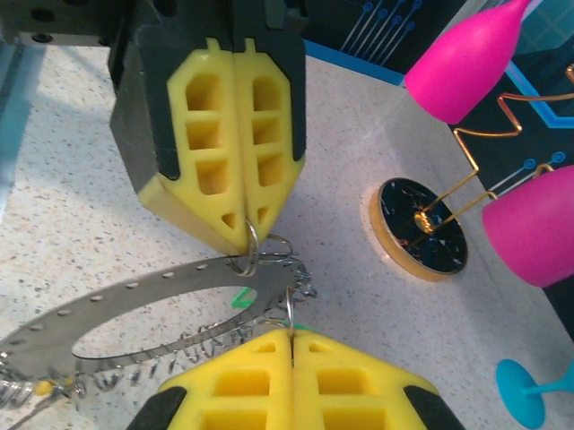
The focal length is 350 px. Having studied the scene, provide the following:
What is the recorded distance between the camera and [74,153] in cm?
32.7

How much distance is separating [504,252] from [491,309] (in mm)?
236

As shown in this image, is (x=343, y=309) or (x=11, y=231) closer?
(x=11, y=231)

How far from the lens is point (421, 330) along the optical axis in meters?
0.40

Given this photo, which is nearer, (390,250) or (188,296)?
(188,296)

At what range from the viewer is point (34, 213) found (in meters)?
0.28

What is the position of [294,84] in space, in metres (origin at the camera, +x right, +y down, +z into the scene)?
(0.002, -0.044, 0.115)

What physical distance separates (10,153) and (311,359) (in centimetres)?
35.2

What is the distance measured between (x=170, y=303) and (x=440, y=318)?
315 mm

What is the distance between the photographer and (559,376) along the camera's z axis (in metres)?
0.46

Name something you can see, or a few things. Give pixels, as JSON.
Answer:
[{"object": "keyring", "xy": [108, 305]}]

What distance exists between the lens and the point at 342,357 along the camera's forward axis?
7.4 centimetres

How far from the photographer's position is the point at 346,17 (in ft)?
2.19

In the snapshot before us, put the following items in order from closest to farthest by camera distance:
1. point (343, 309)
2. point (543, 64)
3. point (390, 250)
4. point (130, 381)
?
1. point (130, 381)
2. point (343, 309)
3. point (390, 250)
4. point (543, 64)

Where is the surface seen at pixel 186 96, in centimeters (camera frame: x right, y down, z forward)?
(-2.8, -3.3, 9.6)

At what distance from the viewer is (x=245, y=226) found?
0.374ft

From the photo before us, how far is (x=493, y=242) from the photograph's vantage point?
0.954 feet

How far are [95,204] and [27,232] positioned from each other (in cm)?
5.5
